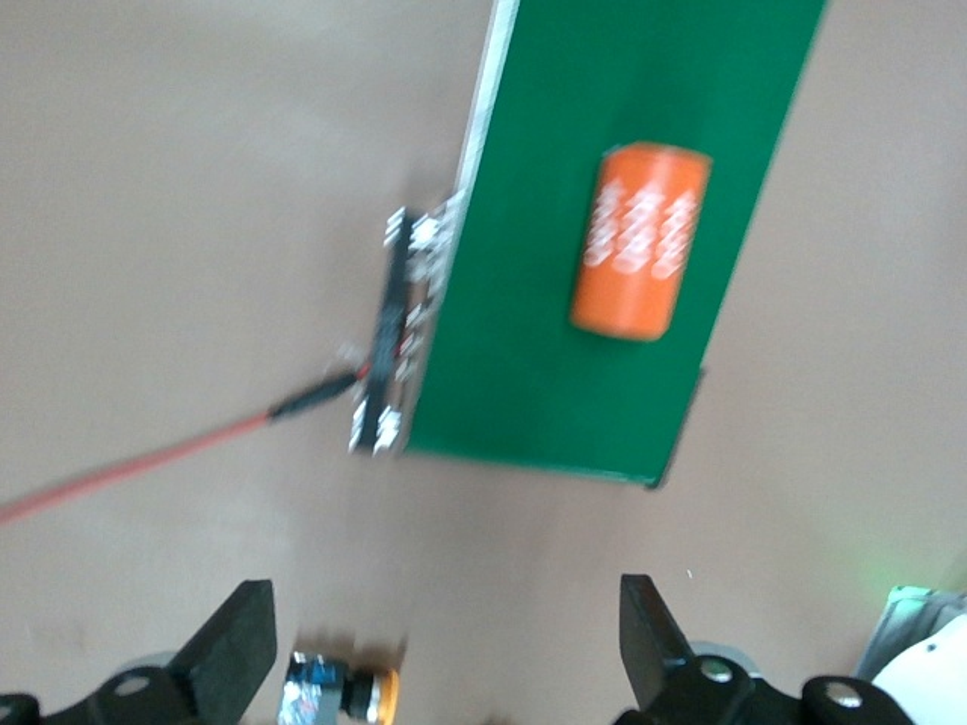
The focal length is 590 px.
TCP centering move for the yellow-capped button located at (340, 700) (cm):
left by 9.1; down by 18.5
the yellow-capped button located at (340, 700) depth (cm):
39.9
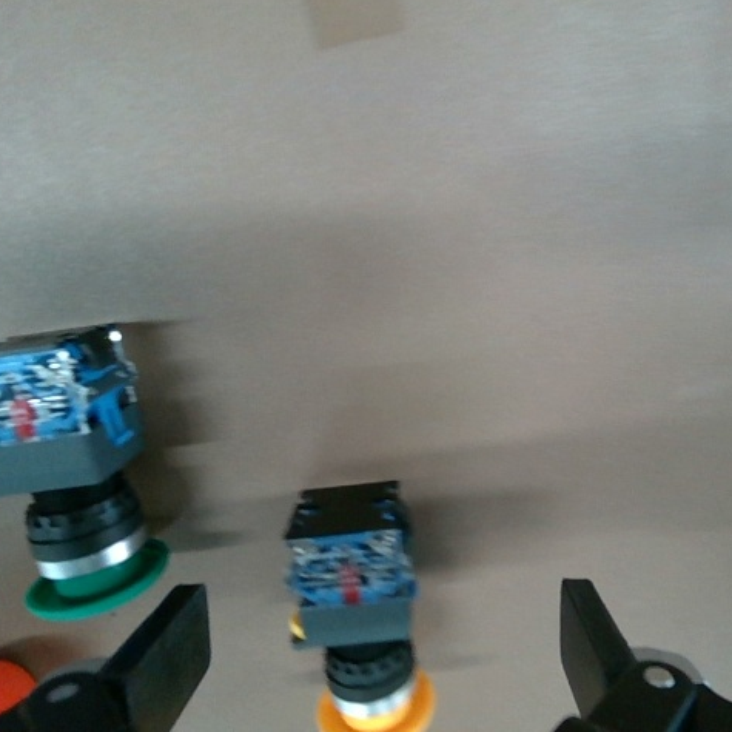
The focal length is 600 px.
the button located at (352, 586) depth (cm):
17.2
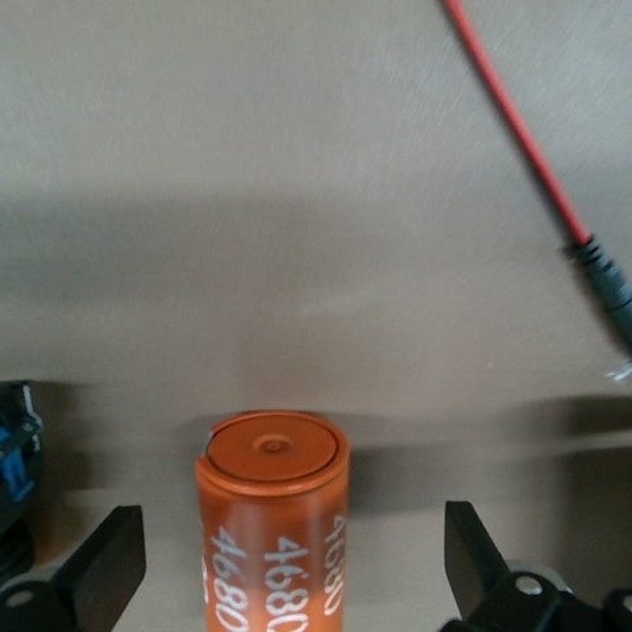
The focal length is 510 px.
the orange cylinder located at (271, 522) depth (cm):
13.5
